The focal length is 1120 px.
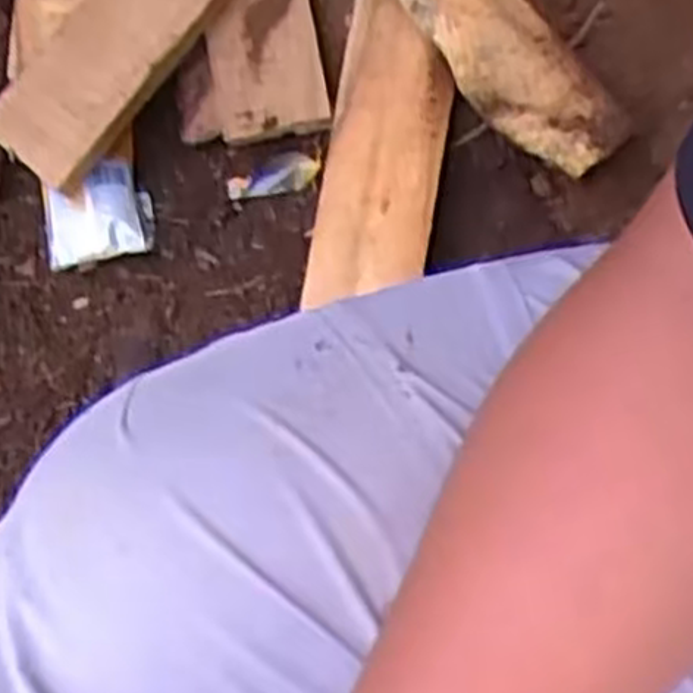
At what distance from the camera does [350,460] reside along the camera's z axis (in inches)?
15.09

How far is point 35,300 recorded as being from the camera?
0.643 m

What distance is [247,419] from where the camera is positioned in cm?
39.1

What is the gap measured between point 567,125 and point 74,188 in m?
0.274

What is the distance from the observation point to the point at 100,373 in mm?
623

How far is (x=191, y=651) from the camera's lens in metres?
0.386

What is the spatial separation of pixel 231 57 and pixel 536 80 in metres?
0.178

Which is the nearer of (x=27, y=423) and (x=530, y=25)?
(x=530, y=25)

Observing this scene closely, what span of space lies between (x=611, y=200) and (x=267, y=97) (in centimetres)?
19.3

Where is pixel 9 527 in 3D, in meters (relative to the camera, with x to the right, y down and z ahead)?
(-0.127, 0.068, 0.422)

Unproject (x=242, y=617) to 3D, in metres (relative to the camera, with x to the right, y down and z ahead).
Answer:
(-0.035, 0.091, 0.379)

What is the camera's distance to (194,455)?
0.385 m

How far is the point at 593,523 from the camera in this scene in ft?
1.080

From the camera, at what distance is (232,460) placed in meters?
0.382

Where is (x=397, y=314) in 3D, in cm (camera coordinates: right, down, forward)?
(1.9, -1.2, 42.9)

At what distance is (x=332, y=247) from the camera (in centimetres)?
59.7

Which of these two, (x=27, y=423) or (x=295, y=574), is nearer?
(x=295, y=574)

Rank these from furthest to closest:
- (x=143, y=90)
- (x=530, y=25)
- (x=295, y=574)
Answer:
(x=143, y=90), (x=530, y=25), (x=295, y=574)

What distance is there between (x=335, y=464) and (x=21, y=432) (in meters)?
0.294

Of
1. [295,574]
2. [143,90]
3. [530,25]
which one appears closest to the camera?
[295,574]

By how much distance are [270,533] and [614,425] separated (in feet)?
0.388

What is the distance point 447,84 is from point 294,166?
0.326 ft
